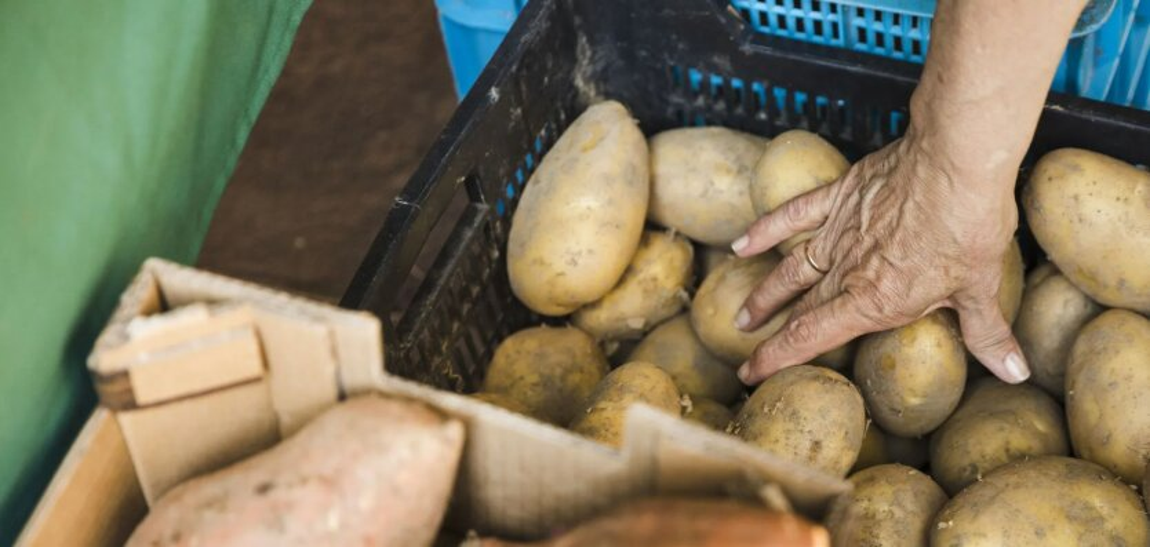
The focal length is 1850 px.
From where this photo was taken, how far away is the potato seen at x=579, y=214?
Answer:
99.8 cm
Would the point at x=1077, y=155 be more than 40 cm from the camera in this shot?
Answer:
yes
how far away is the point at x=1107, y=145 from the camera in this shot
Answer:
94.3 cm
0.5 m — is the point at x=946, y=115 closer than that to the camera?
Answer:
no
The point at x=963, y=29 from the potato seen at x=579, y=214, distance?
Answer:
24.2 cm
